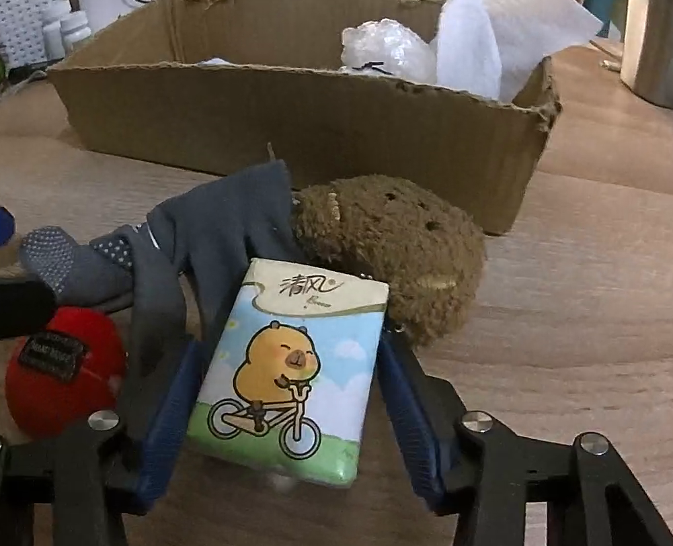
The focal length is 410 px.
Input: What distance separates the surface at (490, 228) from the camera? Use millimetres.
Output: Maybe 174mm.
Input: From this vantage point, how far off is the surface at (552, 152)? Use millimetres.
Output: 223mm from the camera.
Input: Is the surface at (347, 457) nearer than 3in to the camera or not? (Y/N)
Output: N.
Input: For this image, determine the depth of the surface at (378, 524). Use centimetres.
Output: It's roughly 10.5cm from the lens.
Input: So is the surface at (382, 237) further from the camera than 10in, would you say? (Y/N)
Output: N.
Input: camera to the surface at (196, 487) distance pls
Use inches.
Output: It's about 4.4in away.
